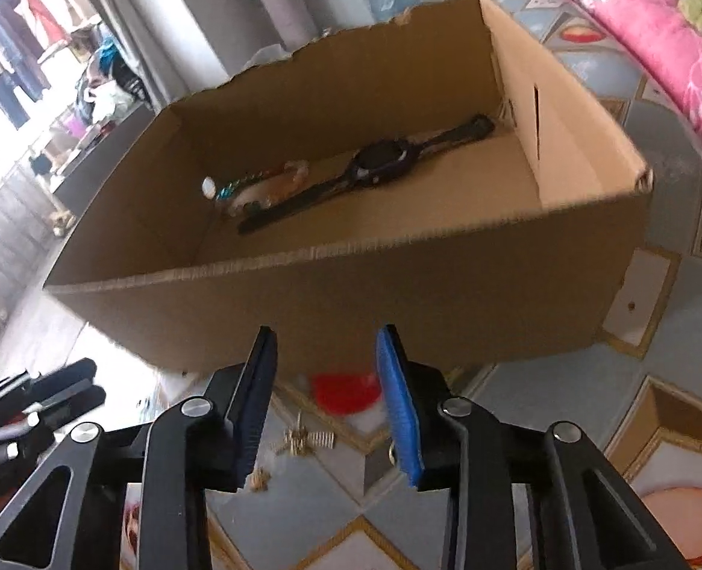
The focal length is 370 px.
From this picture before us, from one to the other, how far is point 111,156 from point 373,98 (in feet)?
4.58

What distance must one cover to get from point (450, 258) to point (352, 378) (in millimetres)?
113

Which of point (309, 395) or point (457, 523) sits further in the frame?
point (309, 395)

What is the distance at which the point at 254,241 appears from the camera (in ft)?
0.94

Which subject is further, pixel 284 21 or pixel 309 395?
pixel 284 21

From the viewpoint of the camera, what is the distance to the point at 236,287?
0.12 meters

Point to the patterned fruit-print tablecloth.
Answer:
(679,454)

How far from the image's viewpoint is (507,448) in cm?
7.3

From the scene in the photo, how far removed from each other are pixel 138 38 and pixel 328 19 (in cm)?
99.9

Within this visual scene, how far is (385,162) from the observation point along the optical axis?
25.9 cm

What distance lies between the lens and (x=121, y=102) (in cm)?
123.5

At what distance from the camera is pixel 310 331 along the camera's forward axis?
0.482ft

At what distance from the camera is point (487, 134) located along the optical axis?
0.834ft

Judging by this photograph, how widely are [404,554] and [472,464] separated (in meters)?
0.11

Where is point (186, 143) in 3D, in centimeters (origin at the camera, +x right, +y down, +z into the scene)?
(-15.1, -12.9, 30.0)

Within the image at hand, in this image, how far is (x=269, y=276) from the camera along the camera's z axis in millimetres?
114

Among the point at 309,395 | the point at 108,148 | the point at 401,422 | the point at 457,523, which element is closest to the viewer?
the point at 457,523

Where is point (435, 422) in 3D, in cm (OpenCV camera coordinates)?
(2.0, 3.2, 8.0)

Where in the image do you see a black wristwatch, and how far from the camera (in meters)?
(381, 164), 0.258 meters

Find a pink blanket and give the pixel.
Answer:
(690, 92)

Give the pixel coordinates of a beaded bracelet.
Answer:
(269, 190)

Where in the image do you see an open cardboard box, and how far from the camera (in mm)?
(436, 274), 106 mm
